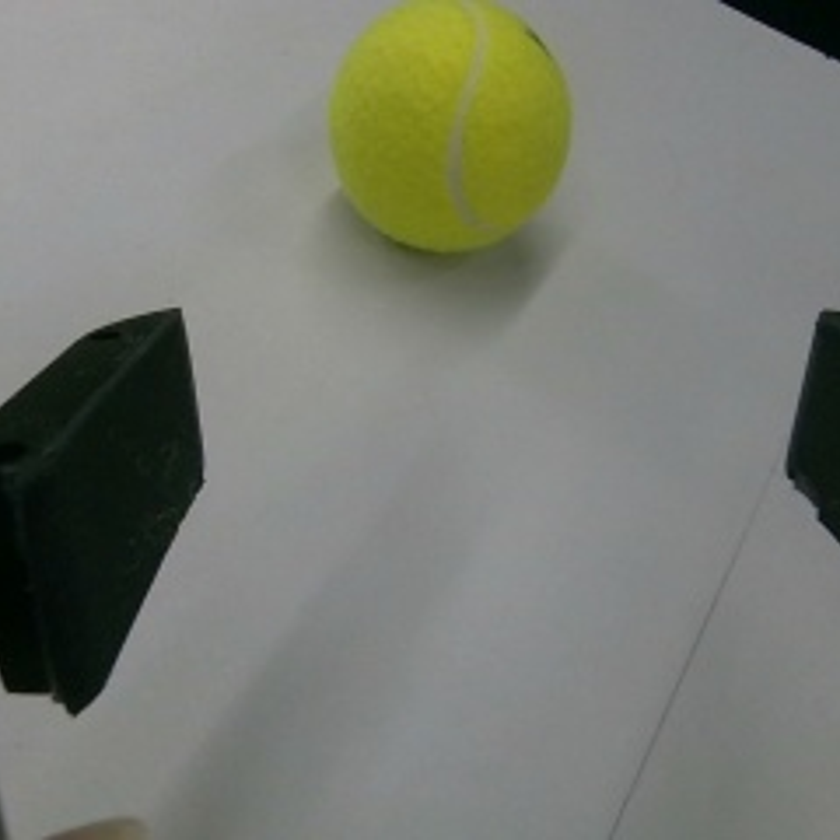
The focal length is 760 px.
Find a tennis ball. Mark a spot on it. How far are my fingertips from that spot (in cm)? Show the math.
Where the fingertips would meet: at (480, 387), depth ~ 10.8 cm
Tennis ball: at (449, 103), depth ~ 18.1 cm
Forward = object depth - fingertip depth = 18.1 - 10.8 = 7.3 cm
Right of the fingertips ~ -0.4 cm
Down from the fingertips ~ -7.1 cm
Straight-line distance = sqrt(forward**2 + right**2 + down**2) = sqrt(7.3**2 + (-0.4)**2 + (-7.1)**2) = 10.2 cm
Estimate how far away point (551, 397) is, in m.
0.21
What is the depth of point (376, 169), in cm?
19.3
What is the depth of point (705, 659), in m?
0.17
